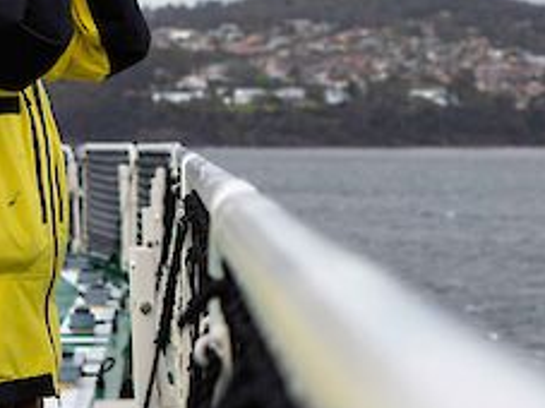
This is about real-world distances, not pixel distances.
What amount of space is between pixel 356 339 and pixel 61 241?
79.4 inches

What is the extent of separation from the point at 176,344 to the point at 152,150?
540 centimetres

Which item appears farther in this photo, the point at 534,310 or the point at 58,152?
the point at 534,310

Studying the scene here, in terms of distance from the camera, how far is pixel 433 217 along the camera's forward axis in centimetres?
7833

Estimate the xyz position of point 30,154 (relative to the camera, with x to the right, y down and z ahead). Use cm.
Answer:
(-37, -7, 254)

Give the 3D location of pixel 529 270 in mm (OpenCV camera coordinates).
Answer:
(7703, 1974, 50264)

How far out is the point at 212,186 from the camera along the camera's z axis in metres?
2.19

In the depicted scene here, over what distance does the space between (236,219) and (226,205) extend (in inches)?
6.8

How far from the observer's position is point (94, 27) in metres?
2.83

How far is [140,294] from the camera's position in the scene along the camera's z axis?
453cm

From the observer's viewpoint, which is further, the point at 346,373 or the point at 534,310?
the point at 534,310

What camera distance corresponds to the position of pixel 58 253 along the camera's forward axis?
2596 mm

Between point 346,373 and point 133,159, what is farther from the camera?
point 133,159

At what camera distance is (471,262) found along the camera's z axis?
51.4 metres

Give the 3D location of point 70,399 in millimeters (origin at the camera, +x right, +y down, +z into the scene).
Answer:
(-760, 736, 6346)

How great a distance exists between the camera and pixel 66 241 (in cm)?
266

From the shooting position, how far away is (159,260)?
489cm

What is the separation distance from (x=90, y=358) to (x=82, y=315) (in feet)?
4.26

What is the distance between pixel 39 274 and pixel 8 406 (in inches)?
8.5

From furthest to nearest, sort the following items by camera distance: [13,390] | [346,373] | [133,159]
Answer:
[133,159]
[13,390]
[346,373]

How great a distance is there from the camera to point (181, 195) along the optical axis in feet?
11.9

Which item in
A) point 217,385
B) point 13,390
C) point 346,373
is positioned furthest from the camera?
point 13,390

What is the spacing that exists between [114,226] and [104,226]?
1.65 ft
